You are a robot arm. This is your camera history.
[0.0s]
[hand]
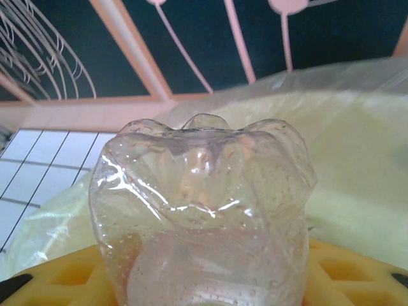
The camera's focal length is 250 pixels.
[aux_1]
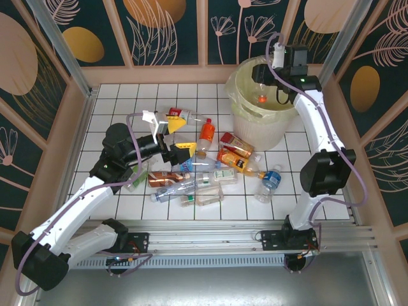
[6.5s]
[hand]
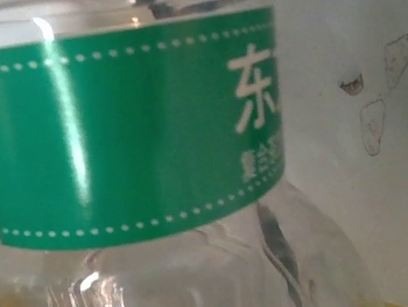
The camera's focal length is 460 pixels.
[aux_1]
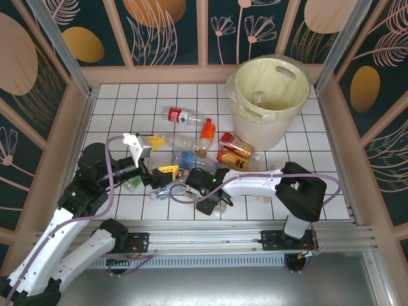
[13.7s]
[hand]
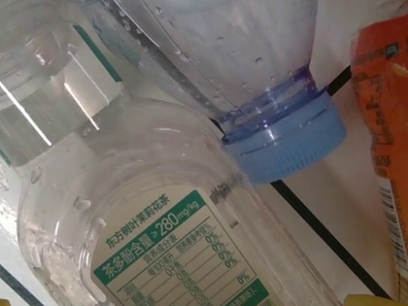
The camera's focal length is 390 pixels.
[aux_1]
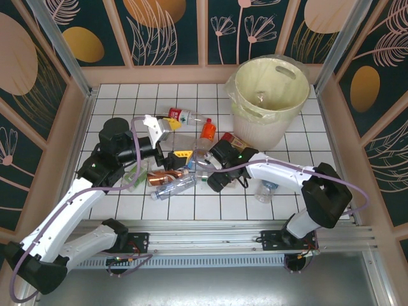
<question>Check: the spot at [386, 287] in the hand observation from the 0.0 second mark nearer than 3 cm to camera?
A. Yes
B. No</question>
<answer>B. No</answer>
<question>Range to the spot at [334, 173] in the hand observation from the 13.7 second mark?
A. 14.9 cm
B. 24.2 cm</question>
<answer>A. 14.9 cm</answer>
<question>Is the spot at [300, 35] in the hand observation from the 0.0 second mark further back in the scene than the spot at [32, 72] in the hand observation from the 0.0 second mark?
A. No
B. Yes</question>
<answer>A. No</answer>
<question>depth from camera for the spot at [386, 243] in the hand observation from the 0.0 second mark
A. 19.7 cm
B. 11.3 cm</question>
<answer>A. 19.7 cm</answer>
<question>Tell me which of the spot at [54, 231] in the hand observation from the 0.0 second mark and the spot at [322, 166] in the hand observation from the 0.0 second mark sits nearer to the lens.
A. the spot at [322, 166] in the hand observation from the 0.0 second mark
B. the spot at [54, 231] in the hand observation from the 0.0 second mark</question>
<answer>B. the spot at [54, 231] in the hand observation from the 0.0 second mark</answer>
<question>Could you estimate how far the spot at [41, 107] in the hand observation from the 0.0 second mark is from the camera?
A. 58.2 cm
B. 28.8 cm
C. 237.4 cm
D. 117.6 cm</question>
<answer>A. 58.2 cm</answer>
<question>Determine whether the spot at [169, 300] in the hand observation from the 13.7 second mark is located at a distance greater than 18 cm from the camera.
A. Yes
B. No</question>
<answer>B. No</answer>
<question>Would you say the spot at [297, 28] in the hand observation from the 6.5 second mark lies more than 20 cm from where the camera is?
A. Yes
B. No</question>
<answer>B. No</answer>
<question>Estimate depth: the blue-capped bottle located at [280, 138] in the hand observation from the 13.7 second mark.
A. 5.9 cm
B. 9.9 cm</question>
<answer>B. 9.9 cm</answer>
